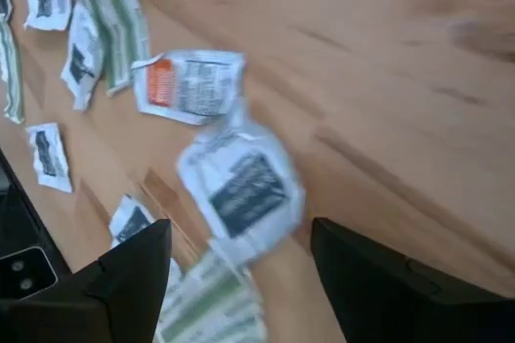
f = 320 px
What lateral and vertical jog brings the TCP onto the line toward the white square packet at x=240, y=191? Tell me briefly.
0.2 cm to the left and 1.0 cm up.
What's the z-distance of the white square packet at x=240, y=191 from the camera? Answer in a sentence.
It's about 11.5 cm away.
